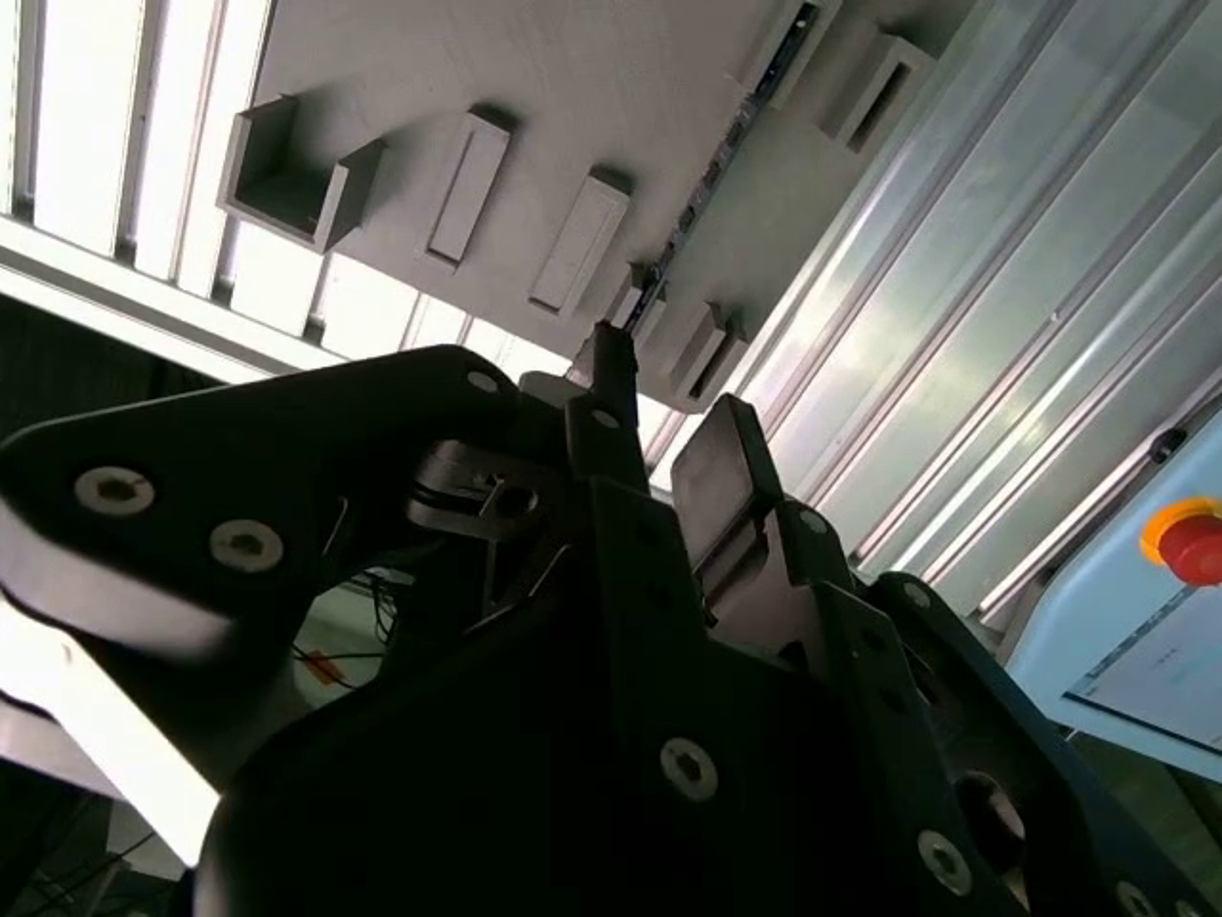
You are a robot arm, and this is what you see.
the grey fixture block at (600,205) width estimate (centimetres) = 1.9
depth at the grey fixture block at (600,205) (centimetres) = 27.5
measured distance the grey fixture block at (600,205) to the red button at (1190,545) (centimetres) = 27.5
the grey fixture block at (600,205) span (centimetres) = 5.4
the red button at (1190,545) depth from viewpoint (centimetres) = 30.7
